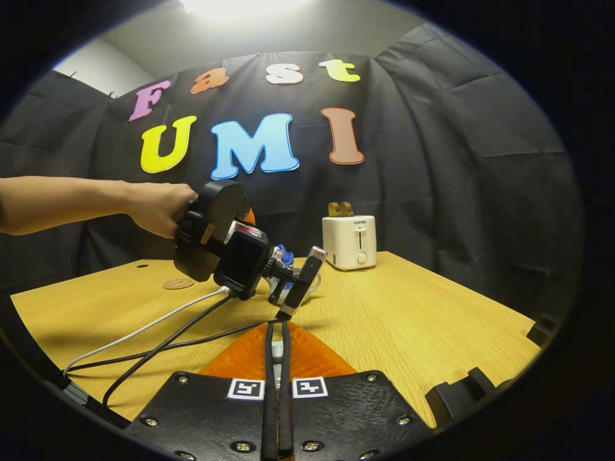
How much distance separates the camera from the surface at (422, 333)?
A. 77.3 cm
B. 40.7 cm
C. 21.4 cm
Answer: C. 21.4 cm
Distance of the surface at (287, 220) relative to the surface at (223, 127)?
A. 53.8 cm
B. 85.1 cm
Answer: A. 53.8 cm
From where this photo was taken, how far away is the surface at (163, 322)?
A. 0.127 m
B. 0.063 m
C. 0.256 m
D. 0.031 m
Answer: C. 0.256 m
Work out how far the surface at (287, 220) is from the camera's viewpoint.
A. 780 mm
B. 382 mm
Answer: A. 780 mm
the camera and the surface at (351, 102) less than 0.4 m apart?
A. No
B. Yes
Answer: A. No
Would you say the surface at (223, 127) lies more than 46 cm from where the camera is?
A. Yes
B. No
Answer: A. Yes
